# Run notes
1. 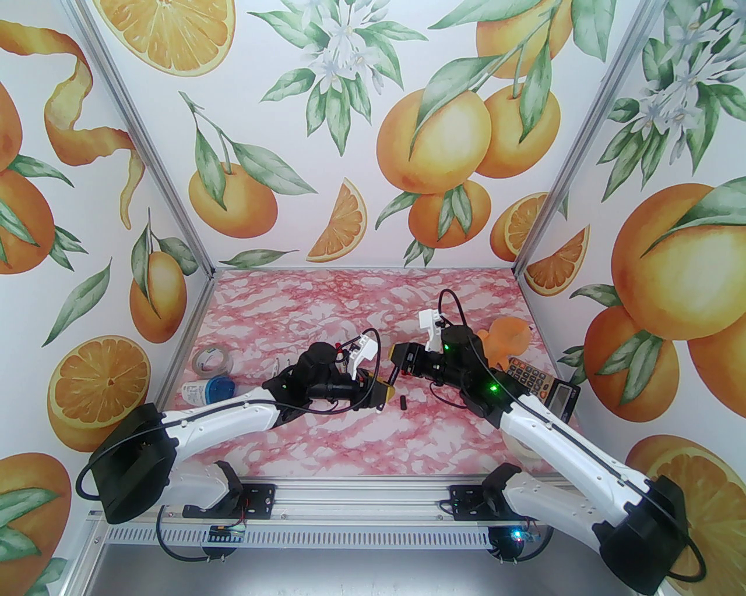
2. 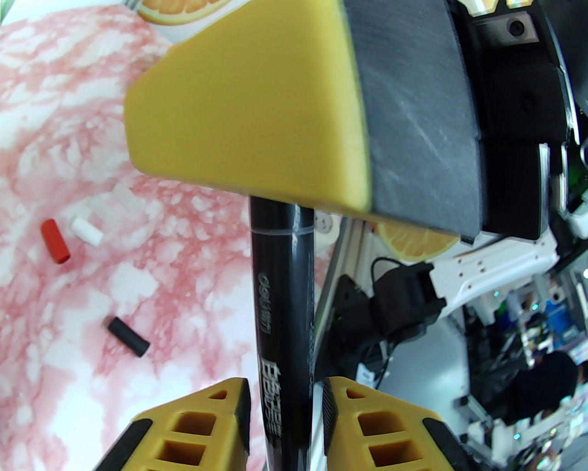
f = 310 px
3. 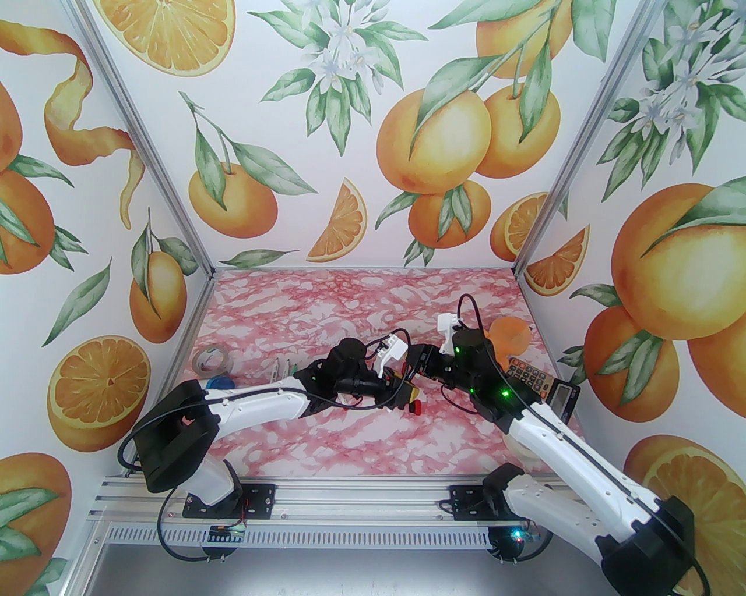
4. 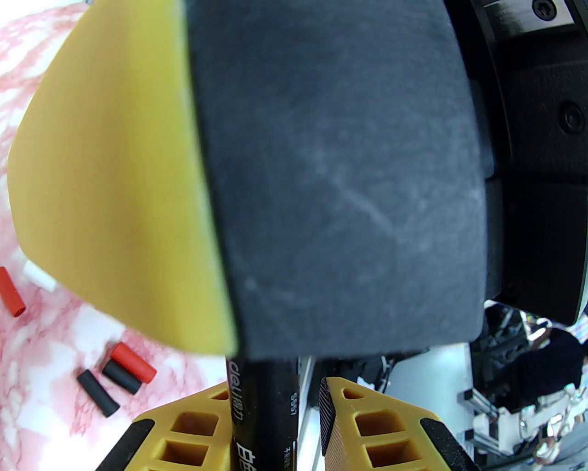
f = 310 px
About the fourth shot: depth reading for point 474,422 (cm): 55
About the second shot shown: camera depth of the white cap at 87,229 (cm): 23
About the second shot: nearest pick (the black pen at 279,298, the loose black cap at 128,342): black pen
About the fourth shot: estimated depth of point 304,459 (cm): 26
